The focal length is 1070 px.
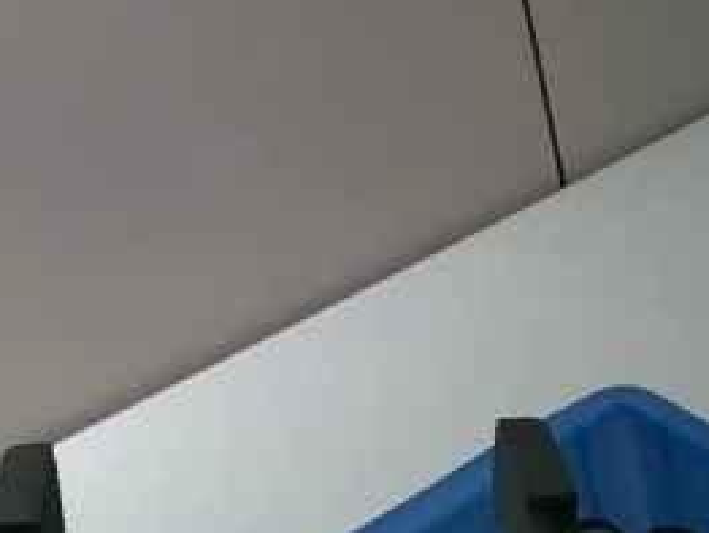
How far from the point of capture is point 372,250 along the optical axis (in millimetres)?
622

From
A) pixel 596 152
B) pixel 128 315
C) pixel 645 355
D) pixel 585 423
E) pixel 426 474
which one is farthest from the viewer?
pixel 596 152

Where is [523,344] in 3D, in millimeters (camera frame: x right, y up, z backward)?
(81, -37, -550)

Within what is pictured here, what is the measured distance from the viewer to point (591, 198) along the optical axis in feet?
2.159

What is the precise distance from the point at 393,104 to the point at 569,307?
14.3 cm

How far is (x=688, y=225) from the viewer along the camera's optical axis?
608 mm

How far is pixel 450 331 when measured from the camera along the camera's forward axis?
57.3 cm

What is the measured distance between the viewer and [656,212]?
62.9cm

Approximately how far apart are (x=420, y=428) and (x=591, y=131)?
260 mm

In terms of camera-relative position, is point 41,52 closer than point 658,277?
Yes

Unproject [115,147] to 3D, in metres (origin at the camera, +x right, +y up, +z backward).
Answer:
(-0.119, 0.059, -0.522)

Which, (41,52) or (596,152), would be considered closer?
(41,52)

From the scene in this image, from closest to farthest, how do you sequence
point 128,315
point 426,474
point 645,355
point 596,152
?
1. point 426,474
2. point 645,355
3. point 128,315
4. point 596,152

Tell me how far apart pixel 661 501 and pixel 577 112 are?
33.6cm

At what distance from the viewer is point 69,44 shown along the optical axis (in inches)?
19.45

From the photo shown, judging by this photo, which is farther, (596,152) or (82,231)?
(596,152)

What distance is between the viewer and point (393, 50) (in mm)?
588

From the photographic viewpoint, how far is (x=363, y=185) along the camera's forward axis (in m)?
0.605

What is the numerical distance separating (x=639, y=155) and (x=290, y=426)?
0.991 ft

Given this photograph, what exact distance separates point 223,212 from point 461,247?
0.155 meters

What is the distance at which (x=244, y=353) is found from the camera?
23.50 inches

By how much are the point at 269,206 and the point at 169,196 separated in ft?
0.194

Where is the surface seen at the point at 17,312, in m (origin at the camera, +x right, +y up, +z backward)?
(-0.167, -0.023, -0.522)
